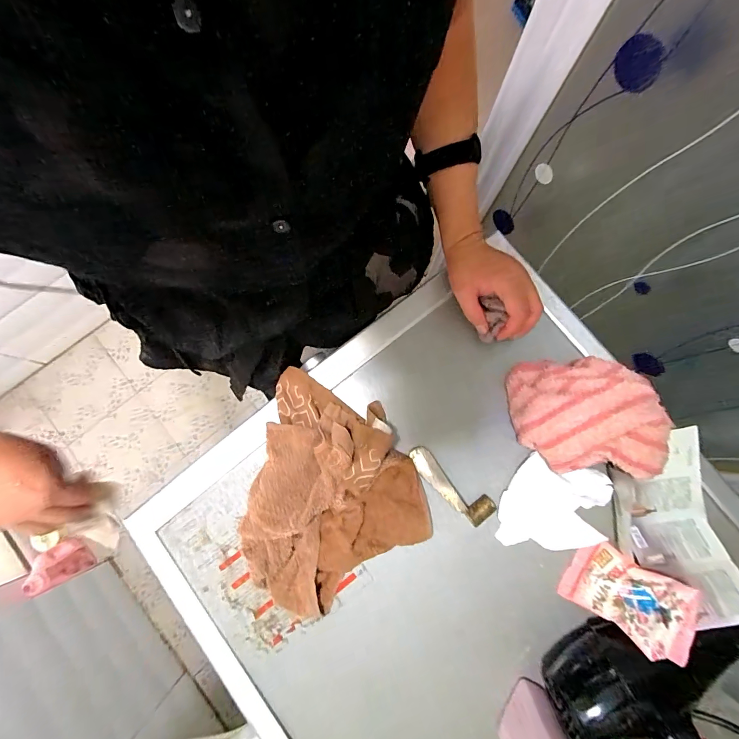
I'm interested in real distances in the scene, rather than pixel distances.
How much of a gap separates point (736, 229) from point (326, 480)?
628mm

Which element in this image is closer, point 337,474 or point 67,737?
point 337,474

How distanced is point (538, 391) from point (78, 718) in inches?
51.12

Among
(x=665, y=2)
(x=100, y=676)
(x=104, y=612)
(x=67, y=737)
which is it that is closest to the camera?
(x=665, y=2)

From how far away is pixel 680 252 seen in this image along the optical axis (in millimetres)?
586

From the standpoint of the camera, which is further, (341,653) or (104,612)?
(104,612)

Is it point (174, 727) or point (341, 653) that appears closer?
point (341, 653)

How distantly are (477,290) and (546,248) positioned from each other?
1.216 feet

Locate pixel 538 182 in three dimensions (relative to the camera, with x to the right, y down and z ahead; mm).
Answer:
(295, -326, 631)

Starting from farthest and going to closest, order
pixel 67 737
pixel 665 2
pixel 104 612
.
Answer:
pixel 104 612, pixel 67 737, pixel 665 2

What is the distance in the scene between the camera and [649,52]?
40.4cm

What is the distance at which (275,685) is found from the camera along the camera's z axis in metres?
0.40

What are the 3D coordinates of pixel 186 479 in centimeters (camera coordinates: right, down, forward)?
(-22.3, 13.4, 44.1)

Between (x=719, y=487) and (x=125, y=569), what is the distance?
157.6cm

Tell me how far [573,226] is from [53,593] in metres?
1.58

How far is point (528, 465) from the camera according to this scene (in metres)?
0.41

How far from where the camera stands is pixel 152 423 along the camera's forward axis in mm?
1303

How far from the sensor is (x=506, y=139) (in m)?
0.60

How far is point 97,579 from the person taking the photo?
1.16 metres

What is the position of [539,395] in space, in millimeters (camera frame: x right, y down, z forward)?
(179, 28, 382)

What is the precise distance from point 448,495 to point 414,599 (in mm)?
129

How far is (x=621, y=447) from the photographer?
0.35 metres

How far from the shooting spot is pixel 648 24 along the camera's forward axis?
39.1 centimetres
